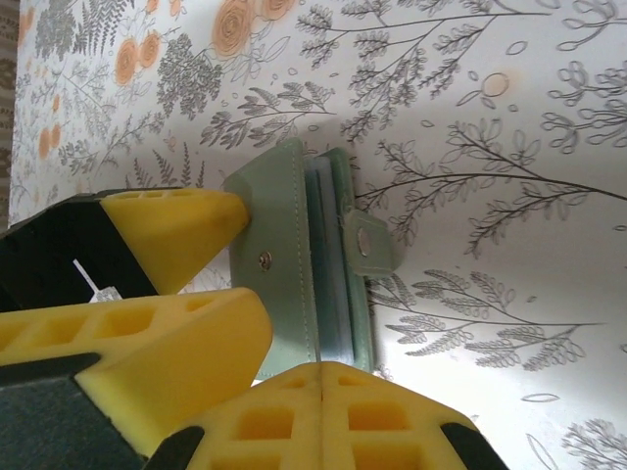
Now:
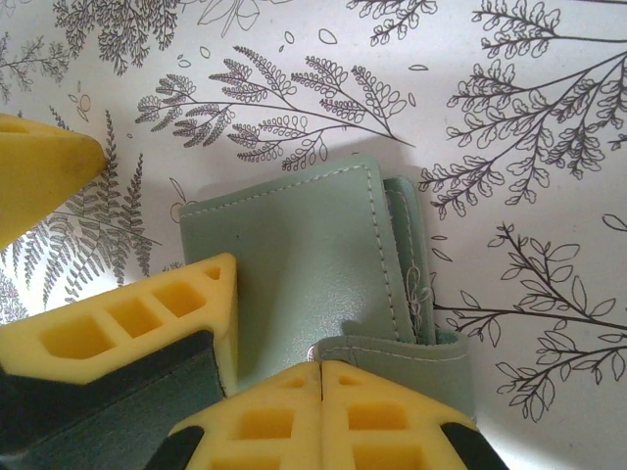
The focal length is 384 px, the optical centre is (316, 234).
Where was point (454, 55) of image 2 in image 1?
[348, 64]
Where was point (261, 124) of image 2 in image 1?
[264, 125]
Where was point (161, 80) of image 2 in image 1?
[213, 117]
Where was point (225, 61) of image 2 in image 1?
[245, 97]
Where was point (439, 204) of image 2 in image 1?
[350, 140]
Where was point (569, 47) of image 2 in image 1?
[394, 47]
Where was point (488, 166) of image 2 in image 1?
[369, 113]
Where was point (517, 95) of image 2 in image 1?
[377, 75]
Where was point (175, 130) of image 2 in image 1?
[221, 142]
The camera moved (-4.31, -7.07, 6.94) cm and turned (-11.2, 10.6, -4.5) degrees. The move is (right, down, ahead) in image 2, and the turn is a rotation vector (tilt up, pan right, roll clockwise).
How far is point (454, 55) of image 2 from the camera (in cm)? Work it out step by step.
In image 1: (348, 64)
Lens distortion: small
With the camera's turn undone = (348, 64) rotated by (11.2, -10.6, 4.5) degrees = (294, -35)
Disparity in x = 294 - 454 = -160 px
Pixels from centre = 294 - 316 = -22 px
Depth = (focal length · move right - pixels from centre · move ahead) / disparity = (384 · (-4.31) - (-22) · 6.94) / (-160) = (-1655.04 - (-152.68)) / (-160) = -1502.36 / (-160) = 9.4 cm
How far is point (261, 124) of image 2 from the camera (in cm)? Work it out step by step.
In image 1: (264, 125)
Lens distortion: small
With the camera's turn undone = (264, 125) rotated by (11.2, -10.6, 4.5) degrees = (194, 23)
Disparity in y = 23 - 124 = -101 px
Pixels from centre = 23 - 234 = -211 px
Depth = (focal length · move down - pixels from centre · move ahead) / disparity = (384 · (-7.07) - (-211) · 6.94) / (-101) = (-2714.88 - (-1464.34)) / (-101) = -1250.54 / (-101) = 12.4 cm
